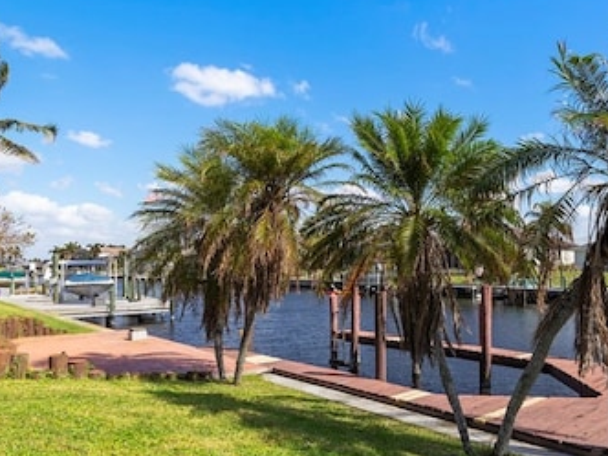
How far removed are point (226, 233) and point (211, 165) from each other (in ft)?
5.29

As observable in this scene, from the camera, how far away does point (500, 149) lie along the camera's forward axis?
27.0 feet

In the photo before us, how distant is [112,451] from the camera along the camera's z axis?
25.5ft

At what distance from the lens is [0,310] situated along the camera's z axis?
29.3 meters

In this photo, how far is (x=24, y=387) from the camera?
38.6 feet

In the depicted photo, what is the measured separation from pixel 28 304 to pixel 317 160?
31.3m

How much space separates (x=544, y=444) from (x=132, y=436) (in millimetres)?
7076

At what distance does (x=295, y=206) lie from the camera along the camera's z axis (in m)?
12.8

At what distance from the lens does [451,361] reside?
74.2ft

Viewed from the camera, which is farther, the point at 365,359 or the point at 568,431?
the point at 365,359

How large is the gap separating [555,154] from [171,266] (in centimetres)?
1006

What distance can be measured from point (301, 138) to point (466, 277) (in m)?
4.80

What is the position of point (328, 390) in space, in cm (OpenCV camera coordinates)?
(64, 408, 1412)

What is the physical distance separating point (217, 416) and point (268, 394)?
298 cm

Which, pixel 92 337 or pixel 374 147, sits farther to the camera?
pixel 92 337

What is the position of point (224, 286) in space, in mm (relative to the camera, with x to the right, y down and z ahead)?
(-1736, 1357, 13302)

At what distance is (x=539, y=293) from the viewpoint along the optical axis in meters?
8.12

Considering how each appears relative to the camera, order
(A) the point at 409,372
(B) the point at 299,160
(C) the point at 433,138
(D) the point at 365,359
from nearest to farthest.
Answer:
1. (C) the point at 433,138
2. (B) the point at 299,160
3. (A) the point at 409,372
4. (D) the point at 365,359

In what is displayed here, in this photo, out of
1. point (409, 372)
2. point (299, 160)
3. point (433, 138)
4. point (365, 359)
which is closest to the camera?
point (433, 138)

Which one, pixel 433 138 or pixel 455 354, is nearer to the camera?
pixel 433 138

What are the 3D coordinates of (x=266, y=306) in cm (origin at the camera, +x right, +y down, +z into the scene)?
(-81, 183, 1330)

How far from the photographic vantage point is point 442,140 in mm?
9174

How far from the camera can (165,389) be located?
42.9ft
